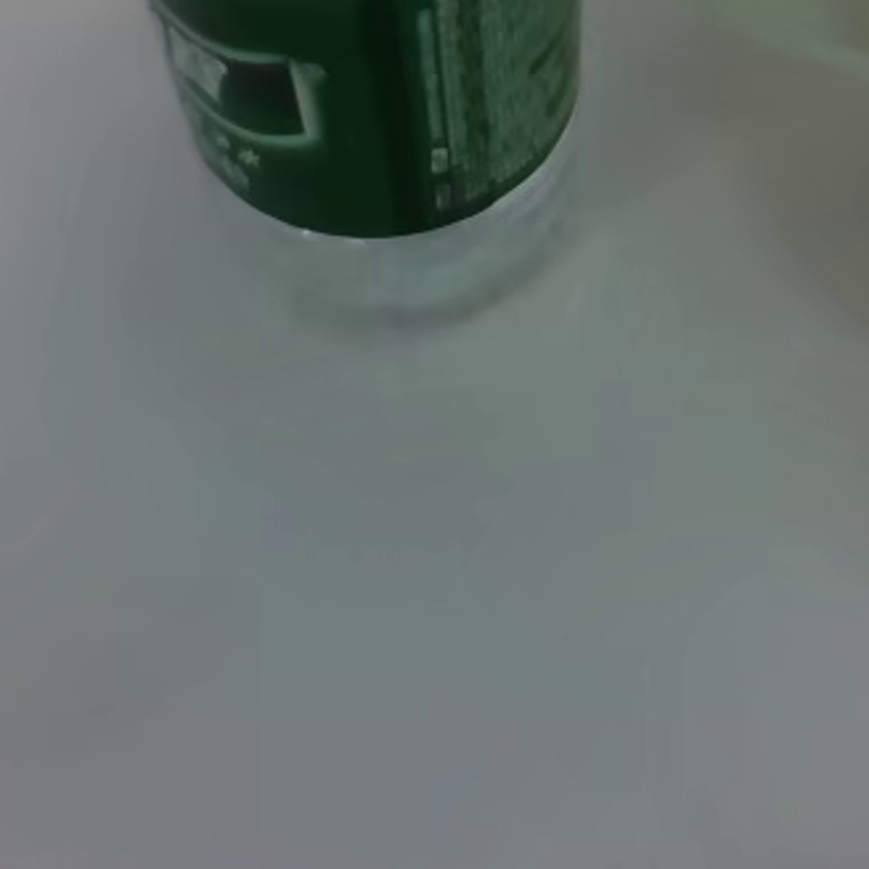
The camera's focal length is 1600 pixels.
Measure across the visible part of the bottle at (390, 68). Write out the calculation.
Actual size ≈ 5.6 cm
Opposite edges: (170, 68), (578, 68)
Size in the image = 578 - 170 = 408 px
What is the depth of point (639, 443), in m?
0.247
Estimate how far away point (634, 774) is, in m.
0.226
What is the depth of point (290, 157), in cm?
21.5
